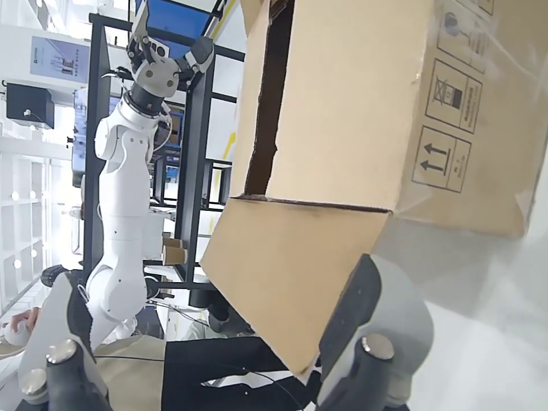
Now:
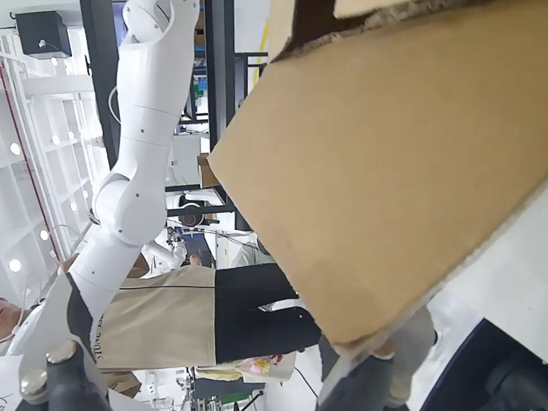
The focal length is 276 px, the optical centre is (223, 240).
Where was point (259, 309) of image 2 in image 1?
[207, 384]
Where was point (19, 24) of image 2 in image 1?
[8, 92]
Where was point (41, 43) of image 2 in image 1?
[27, 112]
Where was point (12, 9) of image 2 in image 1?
[5, 78]
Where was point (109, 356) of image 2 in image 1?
out of view
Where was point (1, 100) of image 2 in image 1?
out of view
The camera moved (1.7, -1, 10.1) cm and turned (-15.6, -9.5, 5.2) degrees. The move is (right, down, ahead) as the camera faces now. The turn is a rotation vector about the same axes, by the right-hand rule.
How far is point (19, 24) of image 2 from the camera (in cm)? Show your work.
In image 1: (8, 92)
Lens distortion: too large to triangulate
Depth by eye ≈ 266.9 cm
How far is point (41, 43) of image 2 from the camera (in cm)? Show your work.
In image 1: (27, 112)
Lens distortion: too large to triangulate
Depth by eye ≈ 279.5 cm
